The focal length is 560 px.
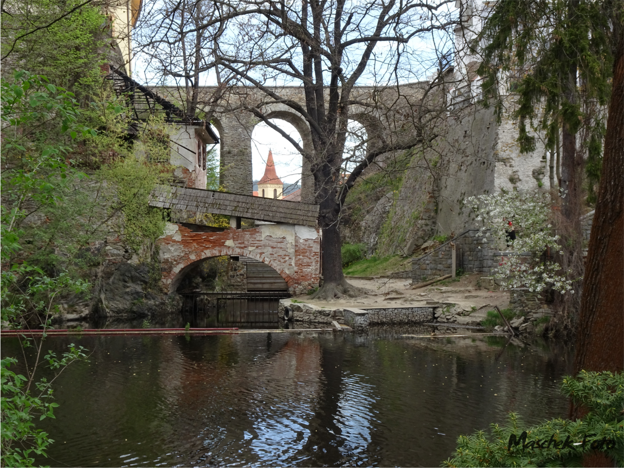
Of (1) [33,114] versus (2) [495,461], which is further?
(1) [33,114]

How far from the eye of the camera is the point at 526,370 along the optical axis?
29.8ft

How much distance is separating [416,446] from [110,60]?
1780 centimetres

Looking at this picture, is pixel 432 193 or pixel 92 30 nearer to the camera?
pixel 92 30

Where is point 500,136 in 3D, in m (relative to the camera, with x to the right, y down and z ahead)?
(6.40, -3.32, 18.83)

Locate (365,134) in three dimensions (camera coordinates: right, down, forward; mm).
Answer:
(1028, -1903, 10672)

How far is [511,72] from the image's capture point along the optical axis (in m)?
13.9

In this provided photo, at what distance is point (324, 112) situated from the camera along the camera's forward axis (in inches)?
637

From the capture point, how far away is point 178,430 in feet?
20.8

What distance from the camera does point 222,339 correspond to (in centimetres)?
1256

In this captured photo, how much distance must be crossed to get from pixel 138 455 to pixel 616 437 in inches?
186

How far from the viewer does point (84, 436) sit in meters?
6.03

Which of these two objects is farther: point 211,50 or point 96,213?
point 96,213

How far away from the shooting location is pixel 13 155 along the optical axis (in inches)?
501

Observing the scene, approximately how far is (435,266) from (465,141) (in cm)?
551

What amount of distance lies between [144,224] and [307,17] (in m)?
10.4

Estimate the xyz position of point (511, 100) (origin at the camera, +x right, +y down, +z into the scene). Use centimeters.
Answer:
(650, -437, 1809)

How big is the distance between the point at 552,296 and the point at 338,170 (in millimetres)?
5890

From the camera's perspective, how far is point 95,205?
1422 centimetres

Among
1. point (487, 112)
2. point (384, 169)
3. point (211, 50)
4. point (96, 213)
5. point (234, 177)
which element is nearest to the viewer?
point (211, 50)

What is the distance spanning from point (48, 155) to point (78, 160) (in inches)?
543

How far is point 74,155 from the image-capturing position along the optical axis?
17.3 metres

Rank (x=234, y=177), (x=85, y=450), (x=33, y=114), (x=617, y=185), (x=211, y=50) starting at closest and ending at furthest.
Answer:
(x=33, y=114), (x=617, y=185), (x=85, y=450), (x=211, y=50), (x=234, y=177)
